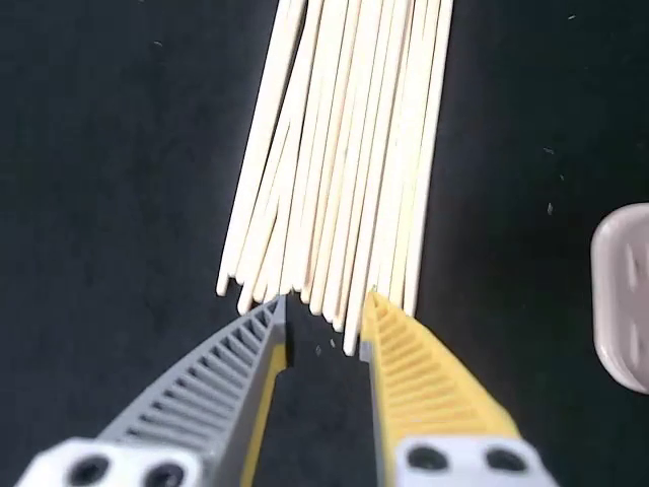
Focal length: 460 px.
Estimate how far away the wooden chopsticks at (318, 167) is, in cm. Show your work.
Actual size: about 8.9 cm
Edges: (245, 158), (429, 181)
Size in pixels = sqrt((429 - 245)^2 + (181 - 158)^2) = 185 px
Depth = focal length * actual size / size in pixels = 460 * 8.9 / 185 = 22.1 cm
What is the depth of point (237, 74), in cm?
23.7
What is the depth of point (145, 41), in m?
0.253
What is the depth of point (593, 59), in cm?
19.6
